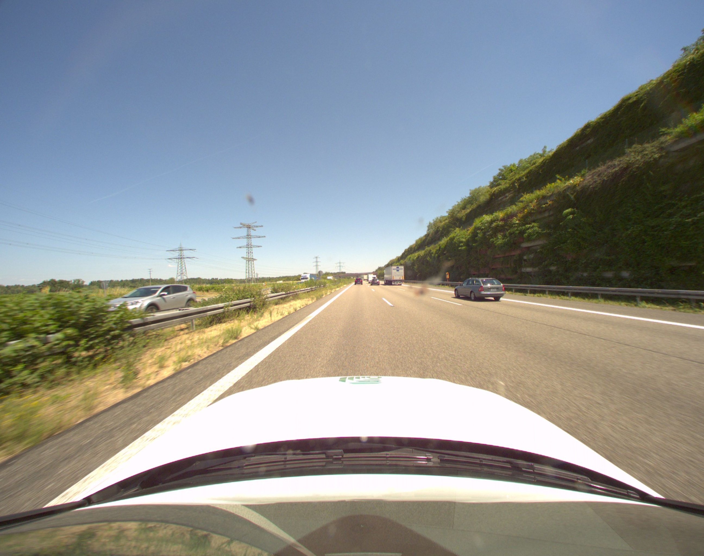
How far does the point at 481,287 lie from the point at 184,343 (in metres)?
14.7

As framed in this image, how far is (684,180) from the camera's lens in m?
13.4

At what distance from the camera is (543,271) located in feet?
73.9

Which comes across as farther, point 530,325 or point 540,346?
point 530,325

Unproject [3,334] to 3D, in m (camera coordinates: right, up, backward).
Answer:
(-4.88, -0.79, -3.63)

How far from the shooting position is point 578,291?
17.8m

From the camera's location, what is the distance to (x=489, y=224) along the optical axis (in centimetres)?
3323

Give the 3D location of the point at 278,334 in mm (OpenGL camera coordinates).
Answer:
(-2175, -1605, -7340)

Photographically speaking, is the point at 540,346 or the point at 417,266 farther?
the point at 417,266

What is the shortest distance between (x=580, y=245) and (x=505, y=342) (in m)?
18.6

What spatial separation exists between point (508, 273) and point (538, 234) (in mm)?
5907

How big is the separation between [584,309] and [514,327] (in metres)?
6.31

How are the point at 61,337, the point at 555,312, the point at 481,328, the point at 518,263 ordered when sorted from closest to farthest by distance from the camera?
the point at 61,337 → the point at 481,328 → the point at 555,312 → the point at 518,263

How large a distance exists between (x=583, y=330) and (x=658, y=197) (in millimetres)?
14000

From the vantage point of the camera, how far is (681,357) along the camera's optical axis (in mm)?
4657

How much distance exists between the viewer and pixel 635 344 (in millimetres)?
5627

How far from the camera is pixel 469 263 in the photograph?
38280 mm

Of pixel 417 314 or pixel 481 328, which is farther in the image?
pixel 417 314

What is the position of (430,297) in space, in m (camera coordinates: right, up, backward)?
(5.47, -1.56, -19.71)

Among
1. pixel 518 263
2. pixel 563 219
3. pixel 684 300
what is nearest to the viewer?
pixel 684 300

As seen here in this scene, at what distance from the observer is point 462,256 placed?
4170 cm

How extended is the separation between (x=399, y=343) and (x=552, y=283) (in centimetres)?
2071

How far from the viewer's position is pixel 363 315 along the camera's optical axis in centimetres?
1111
